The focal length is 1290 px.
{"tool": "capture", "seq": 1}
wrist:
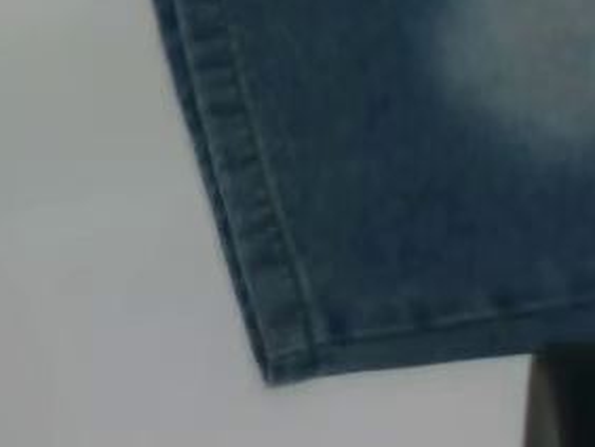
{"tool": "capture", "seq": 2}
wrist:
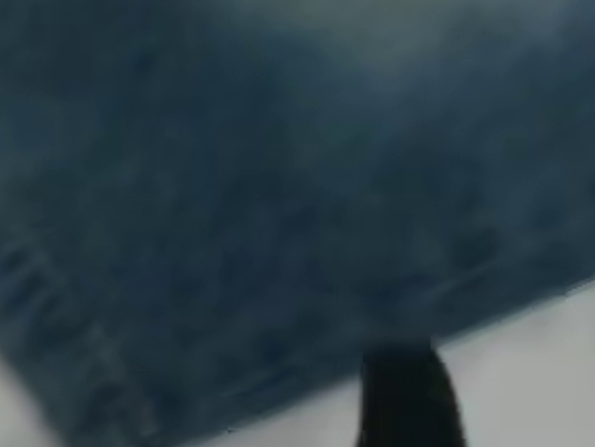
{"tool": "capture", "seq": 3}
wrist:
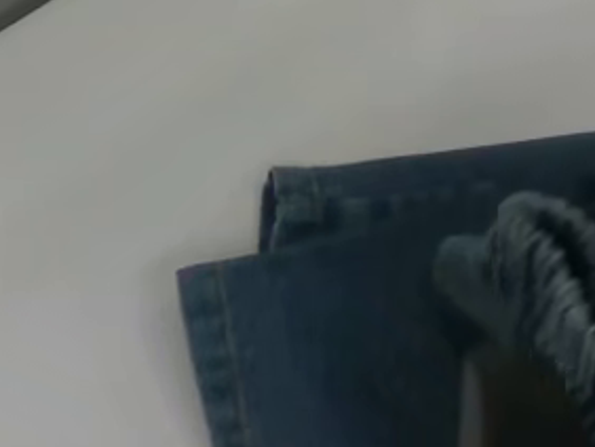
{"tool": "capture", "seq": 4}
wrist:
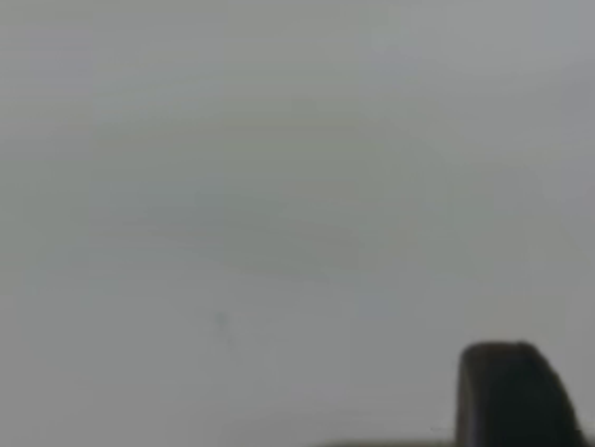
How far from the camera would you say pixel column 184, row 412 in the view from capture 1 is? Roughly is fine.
42 centimetres
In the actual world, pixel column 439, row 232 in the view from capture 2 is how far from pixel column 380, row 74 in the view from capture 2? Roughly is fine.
4 centimetres
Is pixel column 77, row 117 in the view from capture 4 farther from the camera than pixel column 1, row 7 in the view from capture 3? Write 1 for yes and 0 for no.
0
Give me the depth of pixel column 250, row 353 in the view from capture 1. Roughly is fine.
42 centimetres
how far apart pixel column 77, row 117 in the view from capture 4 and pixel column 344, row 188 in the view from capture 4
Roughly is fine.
9 centimetres
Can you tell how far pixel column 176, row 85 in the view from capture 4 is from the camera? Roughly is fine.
43 centimetres
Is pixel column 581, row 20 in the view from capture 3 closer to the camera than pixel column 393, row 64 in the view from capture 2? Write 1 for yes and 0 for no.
0
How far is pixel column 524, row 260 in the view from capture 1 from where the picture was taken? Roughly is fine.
43 centimetres
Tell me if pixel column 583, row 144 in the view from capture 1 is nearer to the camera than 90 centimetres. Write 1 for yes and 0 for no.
1
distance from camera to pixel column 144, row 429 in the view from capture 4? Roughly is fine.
39 centimetres
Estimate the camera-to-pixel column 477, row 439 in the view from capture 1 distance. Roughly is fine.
41 centimetres
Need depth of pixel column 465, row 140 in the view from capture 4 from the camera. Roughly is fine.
43 centimetres
